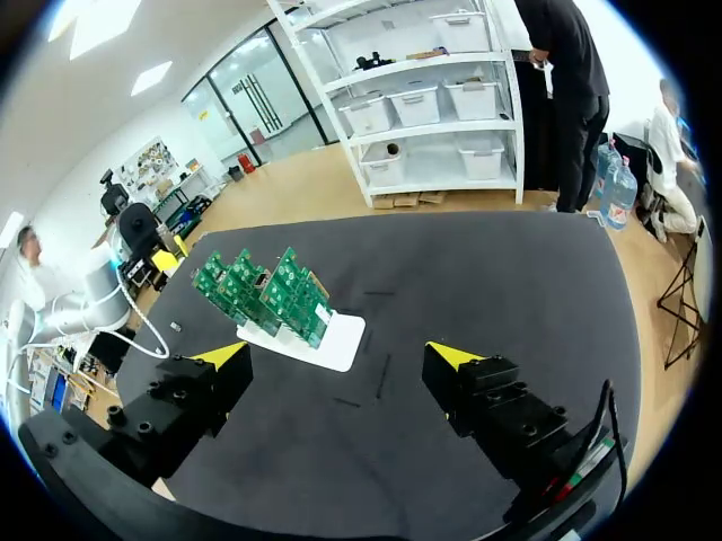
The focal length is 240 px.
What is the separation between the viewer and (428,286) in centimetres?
31.6

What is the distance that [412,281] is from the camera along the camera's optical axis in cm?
33.3

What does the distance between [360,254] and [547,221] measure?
345mm

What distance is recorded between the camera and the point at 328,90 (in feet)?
3.846

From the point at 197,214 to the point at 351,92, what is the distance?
3256 millimetres

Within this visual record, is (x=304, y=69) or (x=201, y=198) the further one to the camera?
(x=201, y=198)

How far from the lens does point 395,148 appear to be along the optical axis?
4.440 feet

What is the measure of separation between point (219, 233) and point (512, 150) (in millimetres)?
1772

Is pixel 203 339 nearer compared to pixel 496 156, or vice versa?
pixel 203 339

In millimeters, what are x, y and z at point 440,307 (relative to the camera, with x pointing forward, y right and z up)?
(288, 122, -58)

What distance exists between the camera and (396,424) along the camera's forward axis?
21.0cm

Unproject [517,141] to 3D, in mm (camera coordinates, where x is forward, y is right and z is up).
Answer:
(983, 996, 705)

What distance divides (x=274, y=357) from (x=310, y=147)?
12.544 ft

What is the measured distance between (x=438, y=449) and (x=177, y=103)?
571.4 cm

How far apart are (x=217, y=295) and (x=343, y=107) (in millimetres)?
1392

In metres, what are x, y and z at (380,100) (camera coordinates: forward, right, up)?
(1.142, 0.203, 0.939)

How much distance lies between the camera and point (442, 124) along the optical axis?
43.62 inches

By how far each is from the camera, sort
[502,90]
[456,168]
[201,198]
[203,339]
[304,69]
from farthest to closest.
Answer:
[201,198] → [304,69] → [456,168] → [502,90] → [203,339]

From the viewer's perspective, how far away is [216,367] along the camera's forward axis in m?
0.072

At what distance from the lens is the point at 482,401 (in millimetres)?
63

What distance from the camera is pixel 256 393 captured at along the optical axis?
293 mm

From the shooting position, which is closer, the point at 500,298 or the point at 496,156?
the point at 500,298

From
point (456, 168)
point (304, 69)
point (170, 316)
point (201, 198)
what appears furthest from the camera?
point (201, 198)
